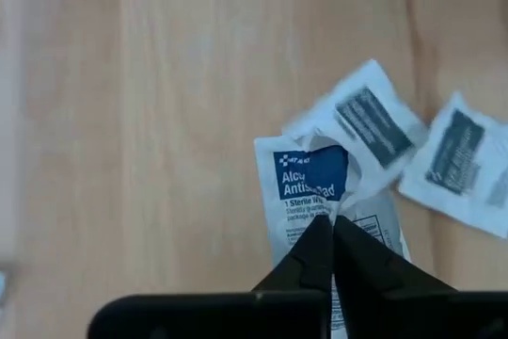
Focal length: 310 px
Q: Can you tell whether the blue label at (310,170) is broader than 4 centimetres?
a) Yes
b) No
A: b
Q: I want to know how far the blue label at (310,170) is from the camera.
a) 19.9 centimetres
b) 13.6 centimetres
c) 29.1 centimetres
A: b
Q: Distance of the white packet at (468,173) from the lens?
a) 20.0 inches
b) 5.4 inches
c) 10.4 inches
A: b
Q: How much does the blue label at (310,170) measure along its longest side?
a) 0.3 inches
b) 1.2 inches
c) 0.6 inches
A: b
